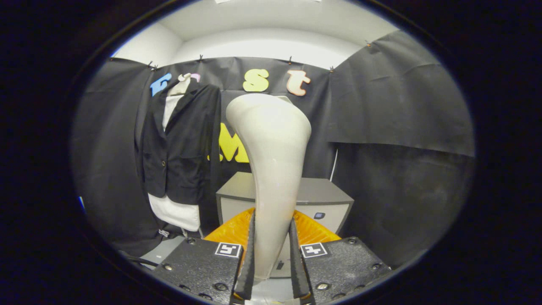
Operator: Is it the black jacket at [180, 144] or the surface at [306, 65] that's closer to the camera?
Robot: The closer one is the black jacket at [180, 144].
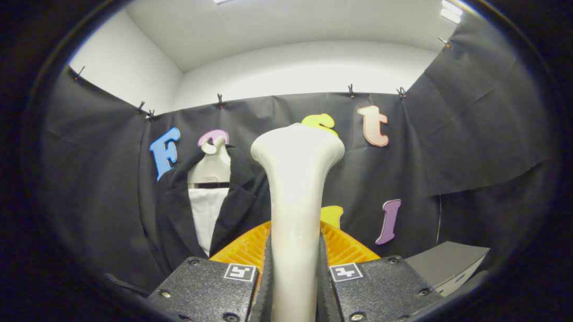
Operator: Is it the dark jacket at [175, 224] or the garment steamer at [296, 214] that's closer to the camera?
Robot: The closer one is the garment steamer.
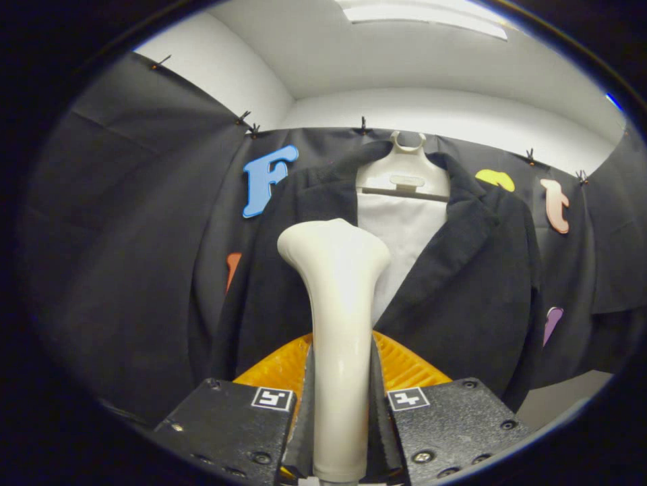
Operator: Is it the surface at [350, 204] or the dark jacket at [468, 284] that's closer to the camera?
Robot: The closer one is the dark jacket at [468, 284].
